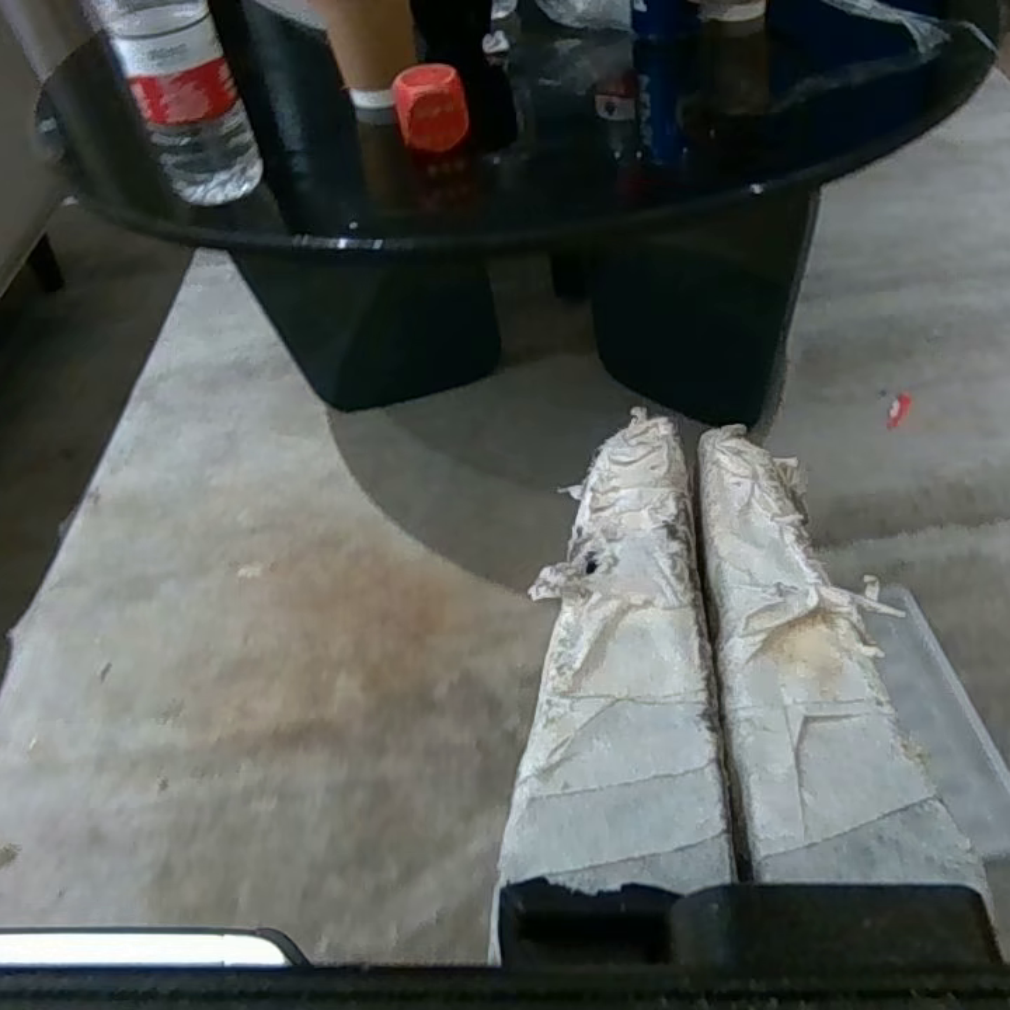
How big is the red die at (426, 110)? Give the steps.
Physical size ≈ 5.3 cm
Edge pixels: (397, 117), (466, 102)
Size in pixels = √((466 - 397)² + (117 - 102)²) = 71 px
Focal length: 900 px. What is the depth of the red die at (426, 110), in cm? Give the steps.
Distance from the camera = focal length · physical size / size in pixels = 900 · 5.3 / 71 = 67.2 cm
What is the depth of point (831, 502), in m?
1.00
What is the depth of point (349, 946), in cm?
71.4
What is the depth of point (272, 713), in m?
0.87
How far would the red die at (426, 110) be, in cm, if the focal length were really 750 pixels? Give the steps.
Distance from the camera = focal length · physical size / size in pixels = 750 · 5.3 / 71 = 56.0 cm
